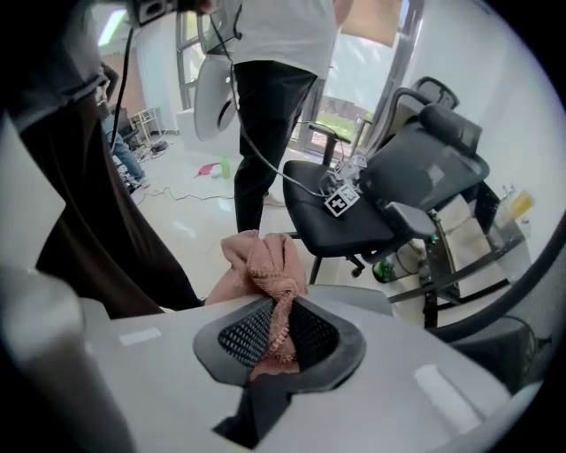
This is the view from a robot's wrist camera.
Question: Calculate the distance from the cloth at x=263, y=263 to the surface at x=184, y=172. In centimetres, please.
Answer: 171.1 centimetres

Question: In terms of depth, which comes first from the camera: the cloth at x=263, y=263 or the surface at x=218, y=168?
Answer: The cloth at x=263, y=263

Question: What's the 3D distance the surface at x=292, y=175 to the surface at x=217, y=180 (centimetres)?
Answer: 97.5 centimetres

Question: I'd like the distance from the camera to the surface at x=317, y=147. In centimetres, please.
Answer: 165.8 centimetres

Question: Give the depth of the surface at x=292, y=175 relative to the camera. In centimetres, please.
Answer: 53.6 centimetres

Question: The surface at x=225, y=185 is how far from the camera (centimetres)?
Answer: 115.7 centimetres

